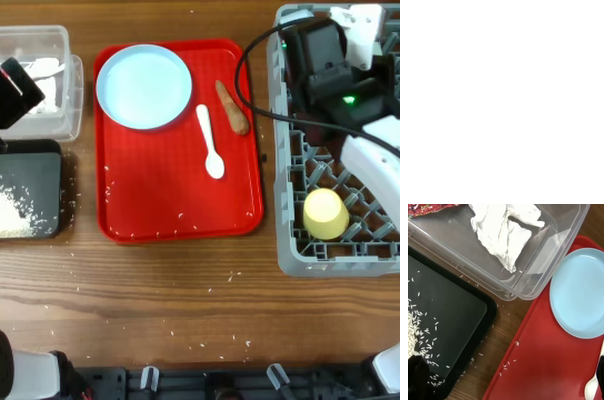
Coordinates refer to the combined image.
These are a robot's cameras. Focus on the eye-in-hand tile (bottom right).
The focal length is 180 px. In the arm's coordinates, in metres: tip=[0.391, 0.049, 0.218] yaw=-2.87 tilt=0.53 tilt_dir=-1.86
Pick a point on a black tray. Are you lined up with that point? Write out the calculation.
Black tray: pixel (464, 313)
Going straight down, the gripper lands at: (474, 319)
Offset right in the image ≈ -0.018 m
Offset up in the image ≈ 0.010 m
Image right, in the arm's axes = (cos(yaw), sin(yaw)) = (cos(-2.87), sin(-2.87)) = (-0.963, -0.268)
Image up, in the arm's axes = (-sin(yaw), cos(yaw)) = (0.268, -0.963)
Move = offset right × image right + offset up × image up = -0.018 × (-0.963, -0.268) + 0.010 × (0.268, -0.963) = (0.020, -0.005) m
Target = tip + move = (0.391, 0.049) + (0.020, -0.005) = (0.411, 0.044) m
Distance to move = √(0.020² + (-0.005)²) = 0.021 m
Lined up (within 0.02 m)? 0.021 ≥ 0.02, so no
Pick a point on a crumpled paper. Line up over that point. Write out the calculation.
Crumpled paper: pixel (504, 228)
Going straight down, the gripper lands at: (474, 319)
Offset right in the image ≈ 0.044 m
Offset up in the image ≈ 0.152 m
Image right, in the arm's axes = (cos(yaw), sin(yaw)) = (cos(-2.87), sin(-2.87)) = (-0.963, -0.268)
Image up, in the arm's axes = (-sin(yaw), cos(yaw)) = (0.268, -0.963)
Move = offset right × image right + offset up × image up = 0.044 × (-0.963, -0.268) + 0.152 × (0.268, -0.963) = (-0.002, -0.158) m
Target = tip + move = (0.391, 0.049) + (-0.002, -0.158) = (0.389, -0.109) m
Distance to move = √((-0.002)² + (-0.158)²) = 0.158 m
Lined up to begin with (within 0.02 m)? 0.158 ≥ 0.02, so no
